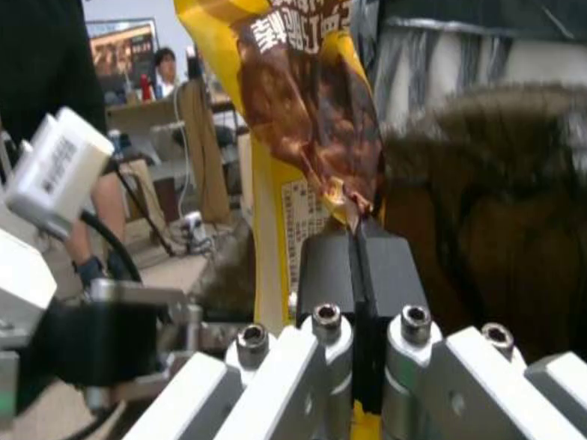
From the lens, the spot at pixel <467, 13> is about 31.6 centimetres away.
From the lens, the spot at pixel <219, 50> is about 13.6 centimetres away.
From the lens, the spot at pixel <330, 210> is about 13.4 centimetres away.
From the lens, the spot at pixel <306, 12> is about 13.3 centimetres away.
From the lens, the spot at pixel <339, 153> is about 13.6 centimetres away.
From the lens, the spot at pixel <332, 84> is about 13.7 centimetres away.
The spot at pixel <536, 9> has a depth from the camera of 26.0 centimetres.
